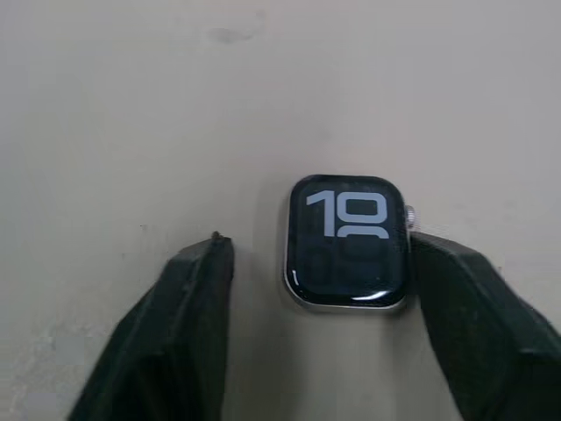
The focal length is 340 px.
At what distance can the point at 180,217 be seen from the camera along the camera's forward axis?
10.4cm

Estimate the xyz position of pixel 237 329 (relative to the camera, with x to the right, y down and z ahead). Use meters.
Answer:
(-0.012, 0.031, 0.090)

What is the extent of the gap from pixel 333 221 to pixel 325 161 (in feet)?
0.079

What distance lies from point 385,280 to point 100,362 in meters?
0.064

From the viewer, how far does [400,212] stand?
96 millimetres

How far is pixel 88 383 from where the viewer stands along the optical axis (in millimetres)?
60

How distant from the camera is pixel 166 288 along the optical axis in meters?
0.069

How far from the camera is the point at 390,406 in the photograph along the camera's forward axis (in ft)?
0.270

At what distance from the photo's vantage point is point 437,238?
96 millimetres

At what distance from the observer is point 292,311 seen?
93mm

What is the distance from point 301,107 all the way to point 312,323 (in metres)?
0.072

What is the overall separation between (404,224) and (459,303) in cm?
2.8

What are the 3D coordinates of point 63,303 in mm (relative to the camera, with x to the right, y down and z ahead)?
(-59, 25, 93)

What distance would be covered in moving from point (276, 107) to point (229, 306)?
69mm

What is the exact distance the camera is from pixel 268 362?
87mm

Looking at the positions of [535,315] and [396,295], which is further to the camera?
[396,295]

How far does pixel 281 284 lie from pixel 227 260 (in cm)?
1.6

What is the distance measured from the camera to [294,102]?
12.2 cm

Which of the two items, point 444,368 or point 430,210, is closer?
point 444,368

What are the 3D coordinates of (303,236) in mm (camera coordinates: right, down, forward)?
(6, 7, 92)

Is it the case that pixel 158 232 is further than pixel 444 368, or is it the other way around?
pixel 158 232
